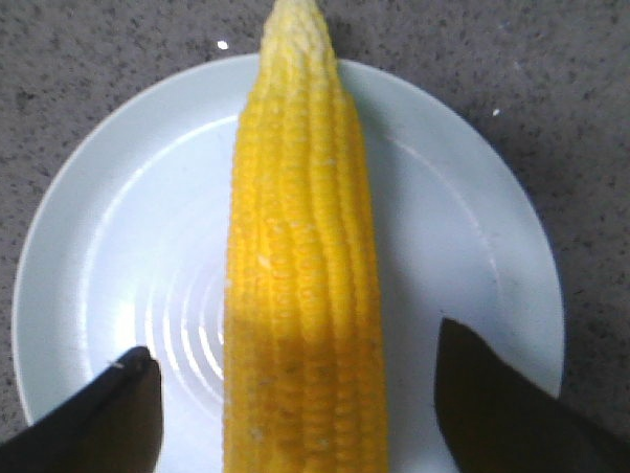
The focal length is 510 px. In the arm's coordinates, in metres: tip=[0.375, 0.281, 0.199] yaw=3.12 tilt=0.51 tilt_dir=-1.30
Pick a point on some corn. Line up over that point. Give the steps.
Corn: at (306, 426)
Spot straight below the gripper: (317, 368)
Error right in the picture ≈ -0.004 m
Error up in the picture ≈ -0.015 m
Picture right, in the arm's axes = (cos(yaw), sin(yaw)) = (cos(3.12), sin(3.12)) = (-1.000, 0.022)
Picture up, in the arm's axes = (-sin(yaw), cos(yaw)) = (-0.022, -1.000)
Move = error right × picture right + error up × picture up = -0.004 × (-1.000, 0.022) + (-0.015) × (-0.022, -1.000) = (0.004, 0.015) m
New position = tip + move = (0.375, 0.281) + (0.004, 0.015) = (0.379, 0.296) m
Length of the move = √(0.004² + 0.015²) = 0.016 m
Lined up before the move (within 0.02 m)? 0.016 < 0.02, so yes
